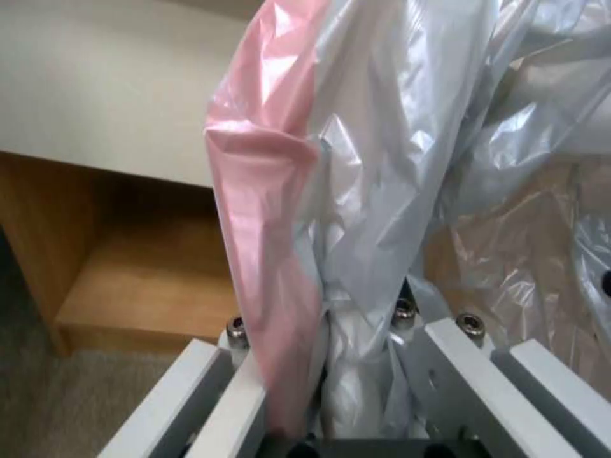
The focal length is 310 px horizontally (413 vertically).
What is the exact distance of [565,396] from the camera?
0.07m

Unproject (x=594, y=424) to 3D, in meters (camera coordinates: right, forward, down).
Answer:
(0.058, 0.063, 0.030)

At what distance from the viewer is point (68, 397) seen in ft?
1.45

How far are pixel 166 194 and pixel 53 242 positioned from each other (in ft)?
0.73

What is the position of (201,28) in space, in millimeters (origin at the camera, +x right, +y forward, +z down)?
(-81, 239, -116)

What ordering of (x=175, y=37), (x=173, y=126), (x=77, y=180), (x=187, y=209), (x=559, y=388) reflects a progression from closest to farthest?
(x=559, y=388) → (x=175, y=37) → (x=173, y=126) → (x=77, y=180) → (x=187, y=209)

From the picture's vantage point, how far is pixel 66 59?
0.813ft

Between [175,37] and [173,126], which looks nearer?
[175,37]

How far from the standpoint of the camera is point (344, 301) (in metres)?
0.10

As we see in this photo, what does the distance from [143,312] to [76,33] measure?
1.067 ft

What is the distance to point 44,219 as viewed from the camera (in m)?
0.40

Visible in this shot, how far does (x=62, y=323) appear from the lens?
44.5 centimetres

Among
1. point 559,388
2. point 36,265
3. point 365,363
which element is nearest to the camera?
point 559,388

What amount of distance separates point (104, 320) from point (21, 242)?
0.445ft

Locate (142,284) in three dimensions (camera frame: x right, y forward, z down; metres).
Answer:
(-0.264, 0.501, 0.068)

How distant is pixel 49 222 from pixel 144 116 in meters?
0.25

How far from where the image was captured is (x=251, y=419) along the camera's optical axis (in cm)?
6.9

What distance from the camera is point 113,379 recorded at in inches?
18.43

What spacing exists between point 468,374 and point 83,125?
0.33m

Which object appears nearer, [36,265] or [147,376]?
[36,265]

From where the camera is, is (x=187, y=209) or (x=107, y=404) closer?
(x=107, y=404)

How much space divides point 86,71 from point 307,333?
27.4 centimetres

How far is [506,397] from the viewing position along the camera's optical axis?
0.223 ft
